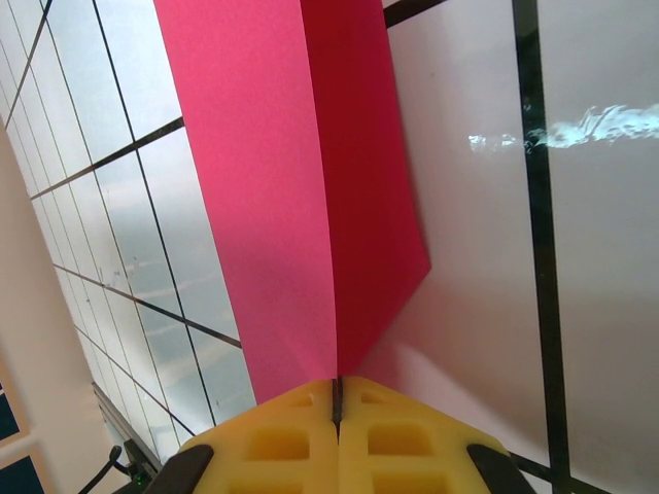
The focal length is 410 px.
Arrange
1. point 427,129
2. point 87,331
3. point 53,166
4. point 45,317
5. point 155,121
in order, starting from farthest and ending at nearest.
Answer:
point 45,317
point 87,331
point 53,166
point 155,121
point 427,129

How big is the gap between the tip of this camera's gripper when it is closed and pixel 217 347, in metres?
0.130

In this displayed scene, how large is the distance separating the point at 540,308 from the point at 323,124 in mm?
56

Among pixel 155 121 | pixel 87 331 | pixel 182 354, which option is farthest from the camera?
pixel 87 331

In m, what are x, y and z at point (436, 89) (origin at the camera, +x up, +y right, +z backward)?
(0.032, 0.021, -0.081)

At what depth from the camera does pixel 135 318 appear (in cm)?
32.2

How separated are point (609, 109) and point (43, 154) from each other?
0.489 m

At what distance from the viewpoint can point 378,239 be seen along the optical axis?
91 mm

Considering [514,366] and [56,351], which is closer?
[514,366]

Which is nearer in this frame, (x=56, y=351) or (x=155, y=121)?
(x=155, y=121)

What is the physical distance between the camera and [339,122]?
0.084 metres

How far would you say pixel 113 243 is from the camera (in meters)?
0.305

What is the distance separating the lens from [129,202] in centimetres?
24.9

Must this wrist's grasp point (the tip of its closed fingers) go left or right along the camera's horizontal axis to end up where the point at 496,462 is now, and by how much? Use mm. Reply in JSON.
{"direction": "right", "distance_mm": 22}

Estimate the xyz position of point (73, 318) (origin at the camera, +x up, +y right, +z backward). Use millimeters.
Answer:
(-105, -399, -630)

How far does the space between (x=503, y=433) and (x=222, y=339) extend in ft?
0.464

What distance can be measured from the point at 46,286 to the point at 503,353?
0.722m

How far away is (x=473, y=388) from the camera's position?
0.096 meters

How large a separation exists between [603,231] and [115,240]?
30.7cm

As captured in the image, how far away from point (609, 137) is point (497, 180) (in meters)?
0.019

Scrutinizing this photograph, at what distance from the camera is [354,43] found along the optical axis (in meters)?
0.083

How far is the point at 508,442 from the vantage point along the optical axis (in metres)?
0.093

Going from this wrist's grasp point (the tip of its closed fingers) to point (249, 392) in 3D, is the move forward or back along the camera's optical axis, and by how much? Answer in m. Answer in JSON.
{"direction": "forward", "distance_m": 0.103}

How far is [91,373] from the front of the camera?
68.1cm

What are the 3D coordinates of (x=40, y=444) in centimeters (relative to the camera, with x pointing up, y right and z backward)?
(-31.0, -46.4, -64.8)

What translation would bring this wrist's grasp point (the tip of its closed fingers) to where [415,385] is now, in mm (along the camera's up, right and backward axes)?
(-2, 21, -17)
